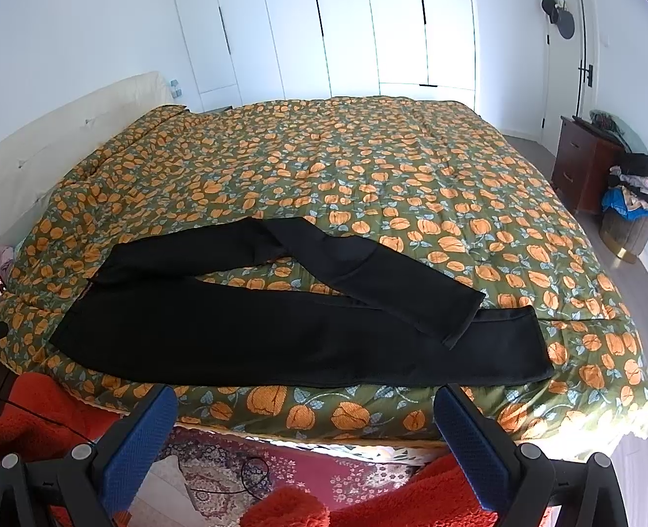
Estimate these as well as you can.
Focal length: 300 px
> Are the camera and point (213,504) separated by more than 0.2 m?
Yes
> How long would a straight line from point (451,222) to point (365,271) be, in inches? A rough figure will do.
10 in
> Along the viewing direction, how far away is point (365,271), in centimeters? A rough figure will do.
50 cm
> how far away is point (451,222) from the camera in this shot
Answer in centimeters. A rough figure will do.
60 cm
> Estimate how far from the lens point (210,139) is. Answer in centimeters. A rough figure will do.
131 cm
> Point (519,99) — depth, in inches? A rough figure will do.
82 in
